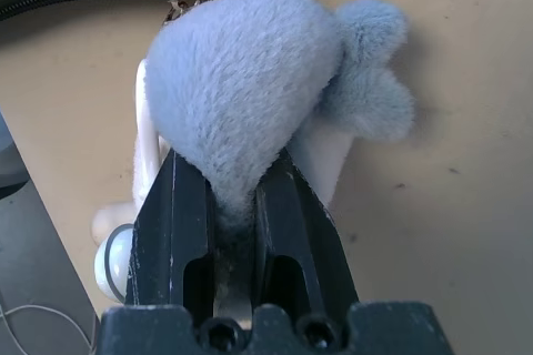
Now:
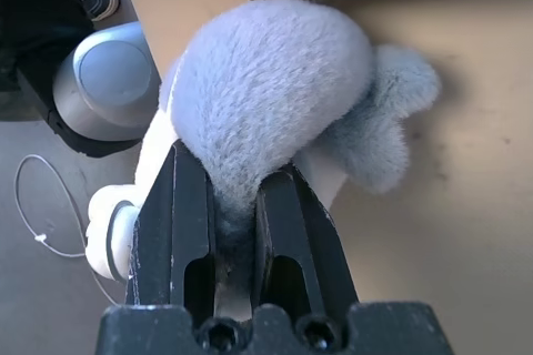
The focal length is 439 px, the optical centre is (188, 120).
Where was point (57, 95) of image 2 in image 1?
out of view
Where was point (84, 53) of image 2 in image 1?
out of view
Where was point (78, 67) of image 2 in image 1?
out of view
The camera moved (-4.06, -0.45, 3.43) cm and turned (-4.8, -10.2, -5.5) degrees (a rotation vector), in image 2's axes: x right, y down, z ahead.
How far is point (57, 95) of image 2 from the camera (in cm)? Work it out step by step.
Match in image 1: out of view, so can't triangulate
Estimated depth ≈ 33.8 cm
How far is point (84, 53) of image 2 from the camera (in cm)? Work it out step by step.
Match in image 1: out of view, so can't triangulate
Estimated depth ≈ 32.7 cm
